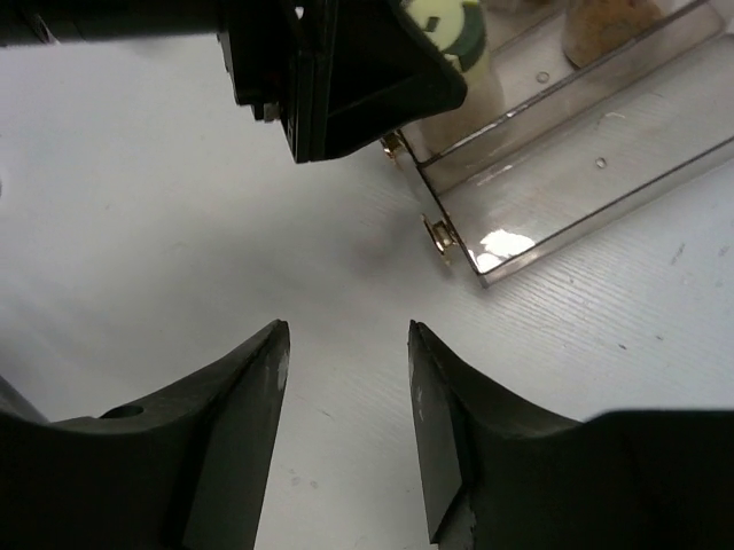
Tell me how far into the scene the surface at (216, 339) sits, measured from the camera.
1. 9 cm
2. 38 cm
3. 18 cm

2

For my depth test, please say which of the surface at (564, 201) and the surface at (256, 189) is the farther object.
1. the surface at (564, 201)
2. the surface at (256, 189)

2

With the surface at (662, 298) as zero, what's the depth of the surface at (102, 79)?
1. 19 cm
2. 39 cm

1

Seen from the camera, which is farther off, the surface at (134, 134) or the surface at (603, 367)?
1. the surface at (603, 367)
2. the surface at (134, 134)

2

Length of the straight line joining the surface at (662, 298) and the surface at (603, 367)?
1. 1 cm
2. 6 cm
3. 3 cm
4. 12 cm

2

